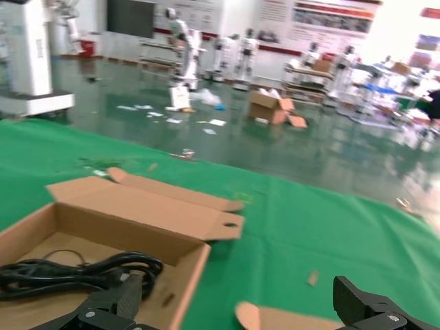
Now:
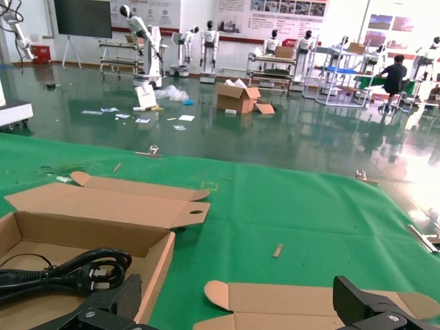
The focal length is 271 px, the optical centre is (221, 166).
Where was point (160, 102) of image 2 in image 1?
[193, 104]
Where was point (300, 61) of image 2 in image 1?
[338, 76]
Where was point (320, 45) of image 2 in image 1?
[360, 62]
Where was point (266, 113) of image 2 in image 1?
[297, 125]
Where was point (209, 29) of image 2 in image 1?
[248, 37]
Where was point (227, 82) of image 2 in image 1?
[262, 91]
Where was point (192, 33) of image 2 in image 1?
[232, 39]
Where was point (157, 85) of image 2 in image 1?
[192, 87]
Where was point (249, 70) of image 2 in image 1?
[284, 81]
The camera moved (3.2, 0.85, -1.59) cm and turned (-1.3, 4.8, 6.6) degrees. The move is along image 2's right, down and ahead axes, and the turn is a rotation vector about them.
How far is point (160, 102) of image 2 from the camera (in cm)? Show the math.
In image 1: (193, 104)
Lens distortion: small
With the camera's turn undone = (193, 104) rotated by (1.3, -4.8, -6.6) degrees = (162, 102)
Disparity in x = 162 - 160 = 2 px, too small to triangulate
Depth: about 441.0 cm
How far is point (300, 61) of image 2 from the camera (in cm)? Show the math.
In image 1: (338, 76)
Lens distortion: small
With the camera's turn undone = (338, 76) rotated by (1.3, -4.8, -6.6) degrees = (302, 61)
Disparity in x = 302 - 300 = 2 px, too small to triangulate
Depth: about 528.1 cm
